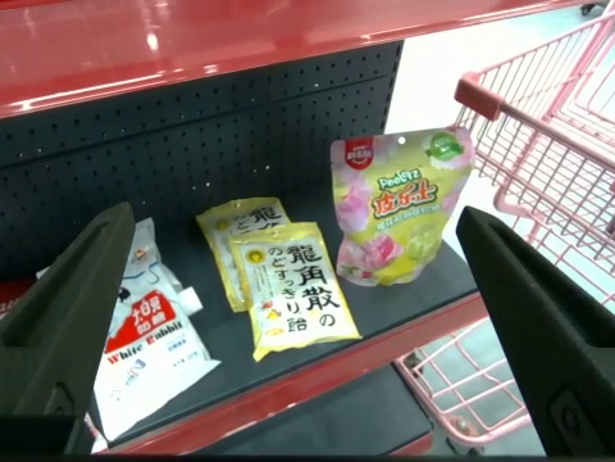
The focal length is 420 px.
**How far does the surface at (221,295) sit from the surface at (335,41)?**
The distance is about 39.9 cm.

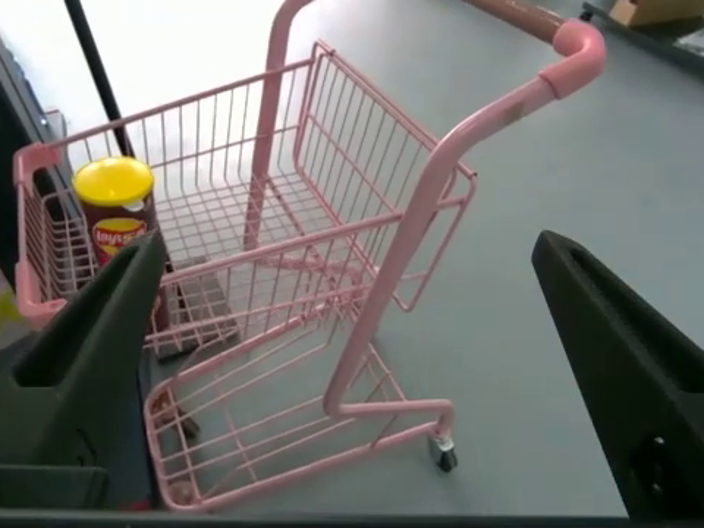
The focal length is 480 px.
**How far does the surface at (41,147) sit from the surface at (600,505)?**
The distance is about 126.0 cm.

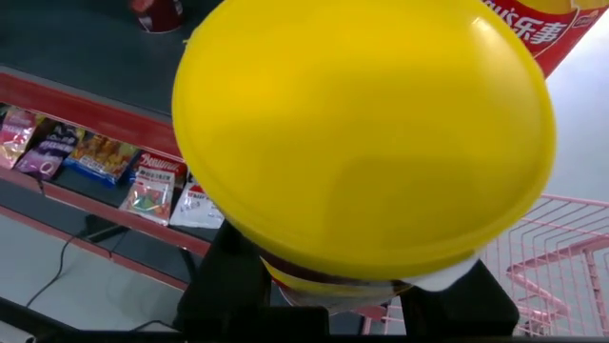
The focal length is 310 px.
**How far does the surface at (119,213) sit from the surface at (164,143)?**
The distance is about 49.0 cm.

